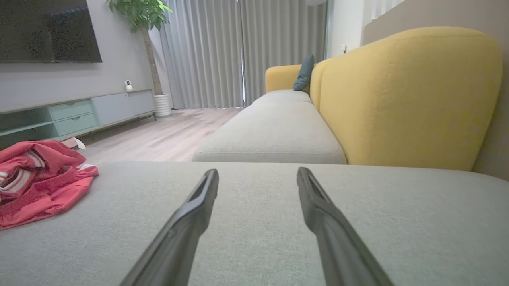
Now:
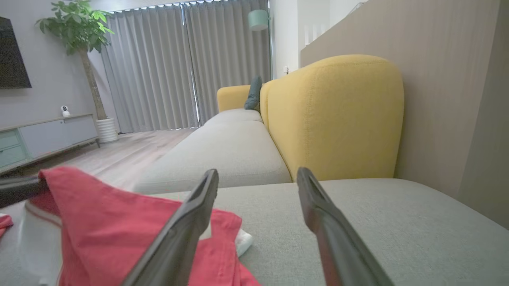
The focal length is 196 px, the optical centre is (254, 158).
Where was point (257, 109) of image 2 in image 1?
[307, 91]
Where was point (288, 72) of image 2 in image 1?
[346, 50]
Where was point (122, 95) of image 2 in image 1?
[176, 73]
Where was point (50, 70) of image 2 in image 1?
[117, 47]
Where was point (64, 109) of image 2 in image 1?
[128, 84]
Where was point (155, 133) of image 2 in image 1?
[203, 110]
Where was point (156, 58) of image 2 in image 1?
[209, 37]
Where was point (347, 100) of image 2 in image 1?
[431, 78]
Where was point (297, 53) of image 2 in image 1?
[360, 29]
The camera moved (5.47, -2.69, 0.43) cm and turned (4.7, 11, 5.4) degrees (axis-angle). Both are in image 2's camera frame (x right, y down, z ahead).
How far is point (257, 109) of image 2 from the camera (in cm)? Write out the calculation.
Match in image 1: (307, 91)
Lens distortion: small
Without the rotation = (307, 91) rotated by (-4.7, -11, -5.4) degrees = (262, 107)
Parallax in x = 262 − 257 = 5 px, too small to triangulate
Estimated depth ≈ 251.1 cm
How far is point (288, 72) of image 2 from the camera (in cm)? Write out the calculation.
Match in image 1: (346, 50)
Lens distortion: small
Without the rotation = (346, 50) rotated by (-4.7, -11, -5.4) degrees = (292, 70)
Parallax in x = 292 − 288 = 4 px, too small to triangulate
Estimated depth ≈ 222.1 cm
